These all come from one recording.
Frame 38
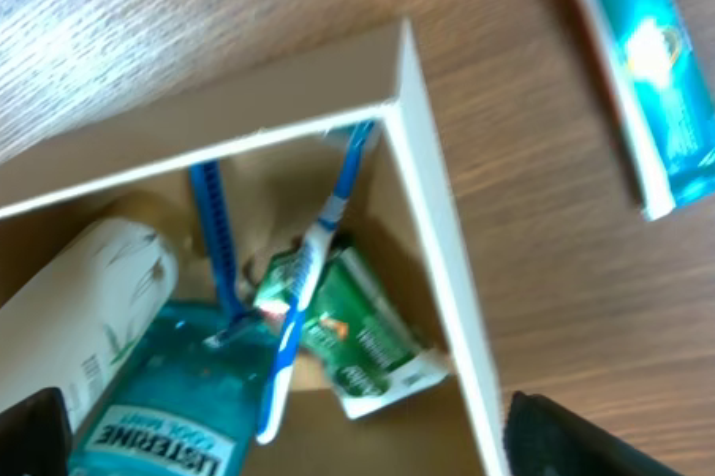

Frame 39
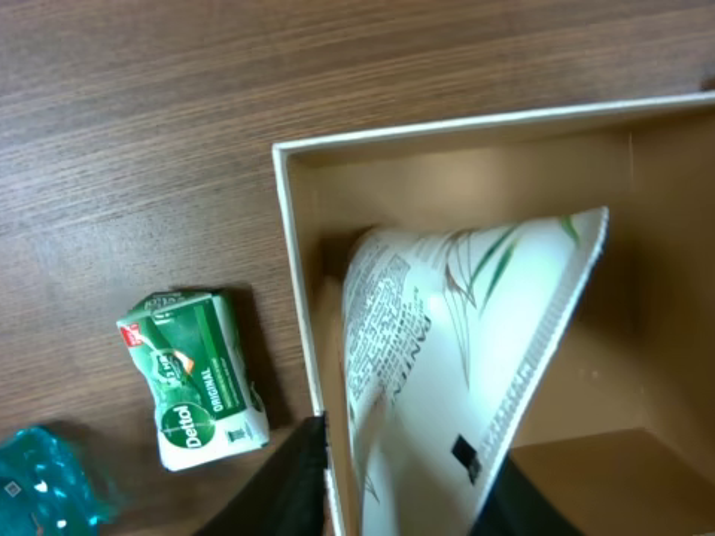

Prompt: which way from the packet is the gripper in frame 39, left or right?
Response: right

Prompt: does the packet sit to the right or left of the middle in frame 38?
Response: right

